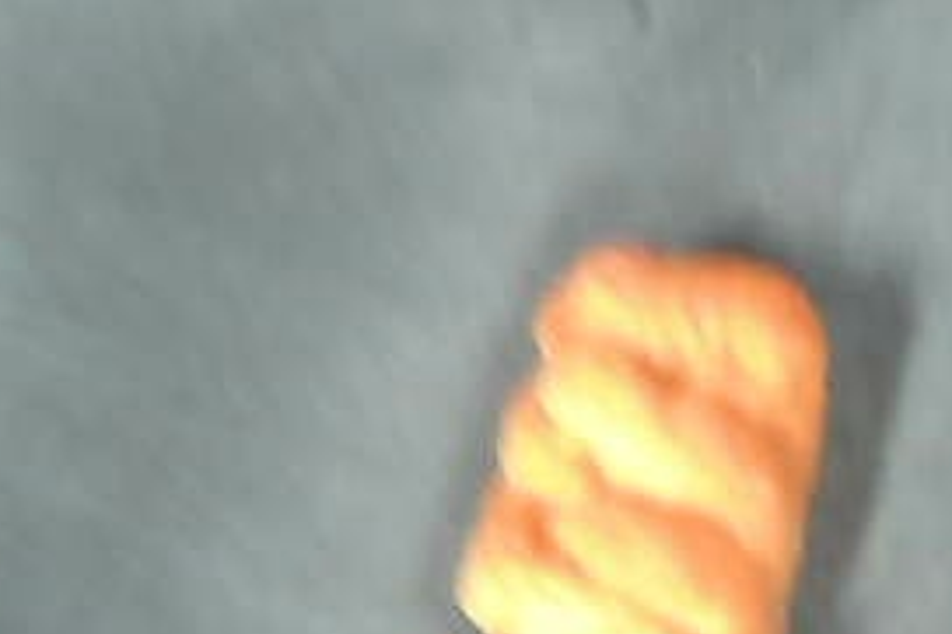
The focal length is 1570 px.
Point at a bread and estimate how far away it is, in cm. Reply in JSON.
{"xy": [635, 537], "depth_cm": 27.4}
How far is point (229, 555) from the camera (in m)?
0.334
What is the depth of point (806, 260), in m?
0.318
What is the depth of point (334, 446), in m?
0.335
